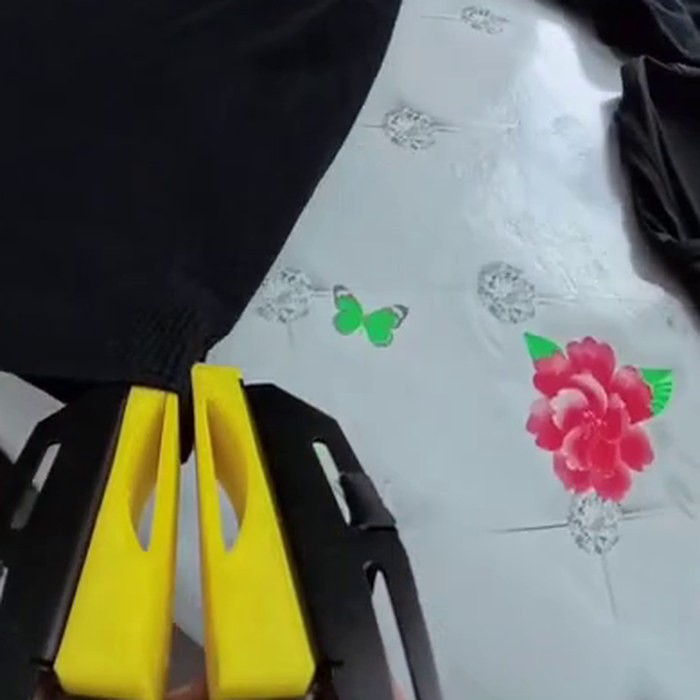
Camera-to-surface at x=85, y=126 range, in centimeters? Roughly is fine. Answer in a sentence. The distance between the lens and the surface at x=85, y=126 is 30 cm.
distance from the surface at x=571, y=562 to the surface at x=85, y=126, in centimeters? Roughly is fine. Answer in a sentence. The distance of the surface at x=571, y=562 from the surface at x=85, y=126 is about 40 cm.
What is the distance between the camera and the point near x=465, y=293, in centimeters? Roughly is fine. Answer in a sentence. The point near x=465, y=293 lies at roughly 30 cm from the camera.
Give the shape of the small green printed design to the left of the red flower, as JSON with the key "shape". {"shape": "butterfly"}
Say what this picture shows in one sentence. A gripper with yellow fingers is at the edge of a piece of black fabric lying on a shiny pale grey surface printed with a red flower and a green butterfly.
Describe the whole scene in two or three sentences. Black fabric covers the upper left of a glossy pale grey surface, and more black fabric lies along the upper right. The surface is decorated with a pinkish-red flower with green leaves, a green butterfly and several sparkly gem-like designs. A black gripper with yellow fingers reaches in from the bottom left, its tips at the lower edge of the black fabric.
Estimate how far the point near x=465, y=293 lies from the black long sleeve near x=90, y=96 in the physical scene. (Unit: centimeters) Roughly is fine. Answer in a sentence. The direct distance between the black long sleeve near x=90, y=96 and the point near x=465, y=293 works out to 29 cm.
